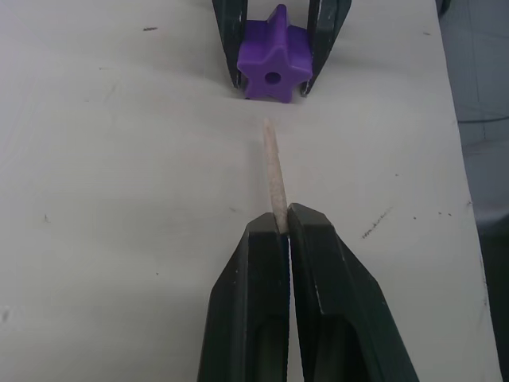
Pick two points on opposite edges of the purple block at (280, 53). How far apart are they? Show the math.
Physical size ≈ 3.1 cm
Edge pixels: (239, 56), (310, 52)
Apparent size = √((310 - 239)² + (56 - 52)²) = 71 px
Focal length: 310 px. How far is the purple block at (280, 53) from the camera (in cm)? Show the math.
Depth = focal length · physical size / apparent size = 310 · 3.1 / 71 = 13.5 cm
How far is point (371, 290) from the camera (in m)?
0.07
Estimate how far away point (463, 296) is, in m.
0.11
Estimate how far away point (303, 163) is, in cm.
13.2
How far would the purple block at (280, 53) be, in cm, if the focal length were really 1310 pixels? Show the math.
Depth = focal length · physical size / apparent size = 1310 · 3.1 / 71 = 57.2 cm
